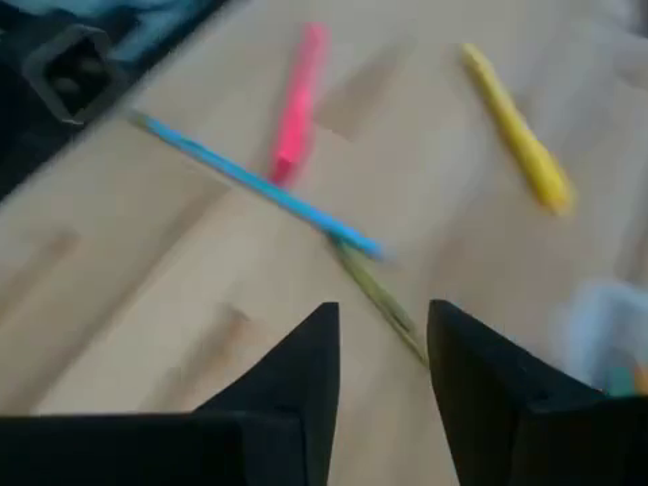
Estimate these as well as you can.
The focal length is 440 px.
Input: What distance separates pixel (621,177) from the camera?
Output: 28.2 centimeters or so.
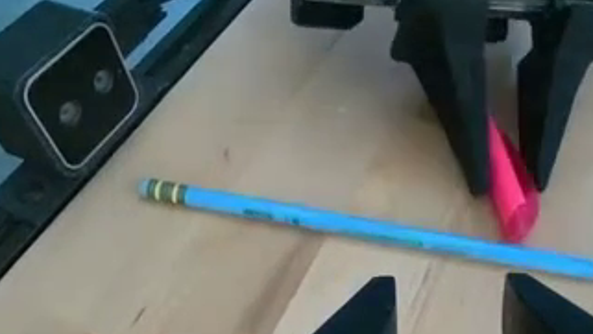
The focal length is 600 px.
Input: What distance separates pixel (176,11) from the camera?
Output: 30.1 centimeters or so.
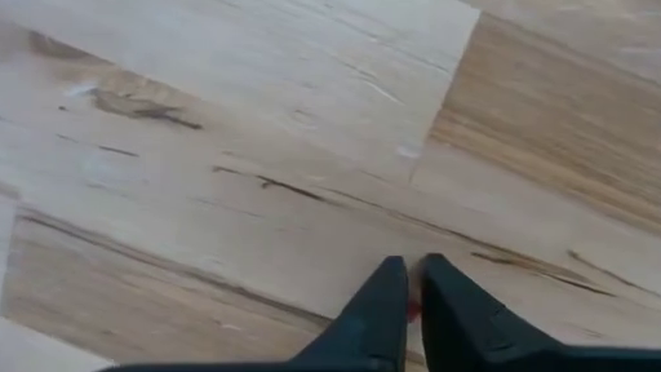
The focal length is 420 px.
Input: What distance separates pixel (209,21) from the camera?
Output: 10.6 centimeters or so.
